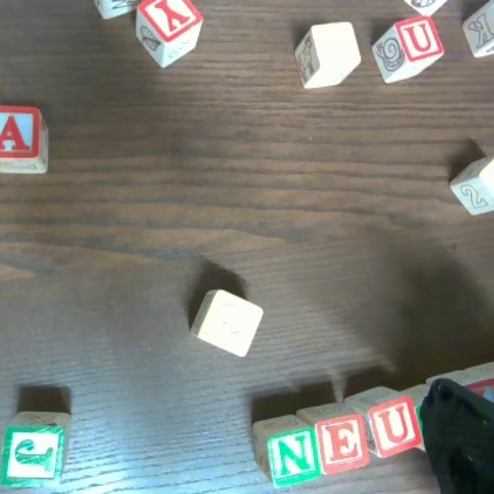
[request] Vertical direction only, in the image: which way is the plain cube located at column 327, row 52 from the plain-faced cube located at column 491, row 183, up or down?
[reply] up
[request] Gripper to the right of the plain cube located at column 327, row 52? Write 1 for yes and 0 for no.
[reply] 0
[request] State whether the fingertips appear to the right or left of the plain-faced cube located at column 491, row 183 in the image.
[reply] left
